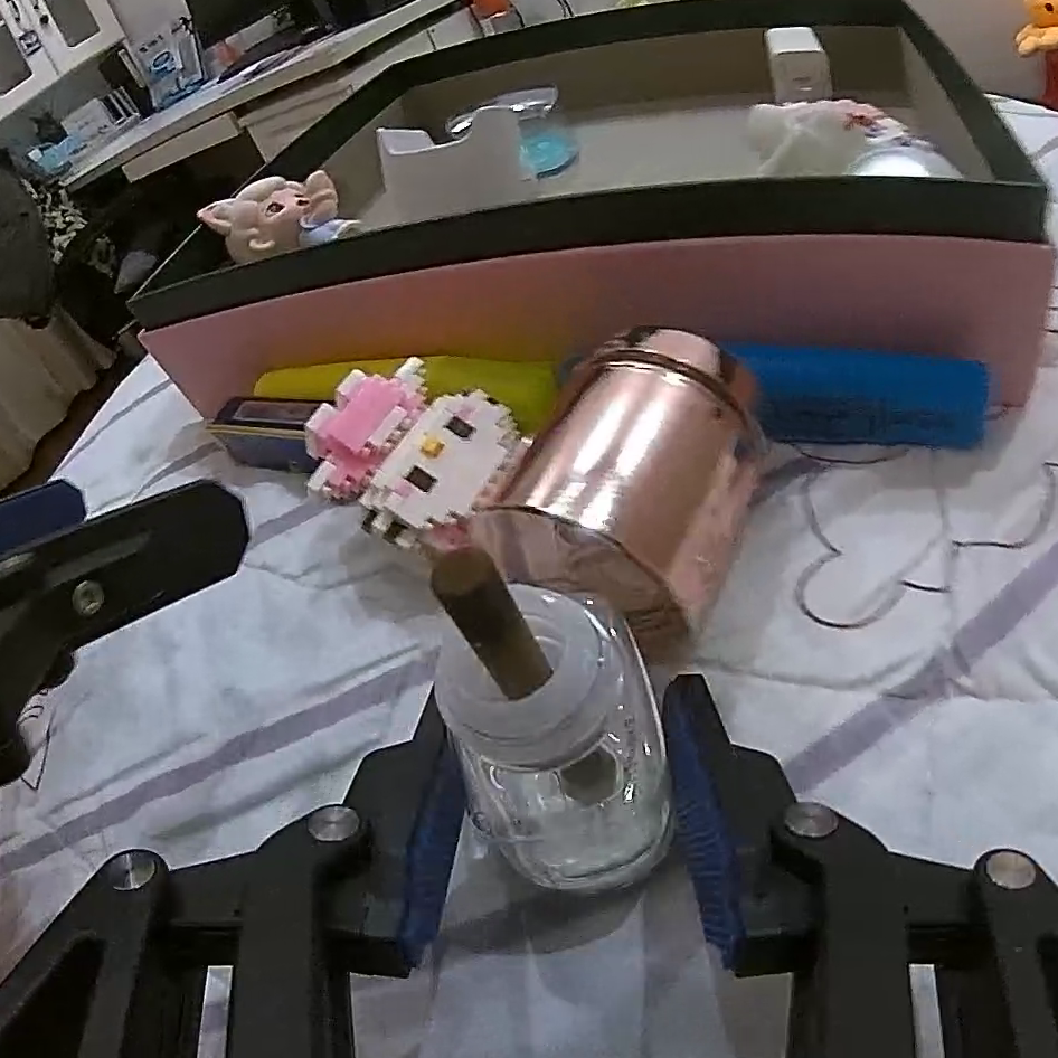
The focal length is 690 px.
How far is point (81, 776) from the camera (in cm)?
15.0
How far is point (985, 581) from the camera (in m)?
0.121
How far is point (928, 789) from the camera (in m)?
0.101
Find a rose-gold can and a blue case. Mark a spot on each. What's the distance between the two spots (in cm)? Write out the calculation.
Rose-gold can: at (625, 504), depth ≈ 11.5 cm
Blue case: at (831, 398), depth ≈ 14.5 cm
Gap in the image plane ≈ 5.5 cm
Depth gap = 14.5 − 11.5 = 3.0 cm
Distance = √(gap in the image plane² + depth gap²) = √(5.5² + 3.0²) = 6.3 cm
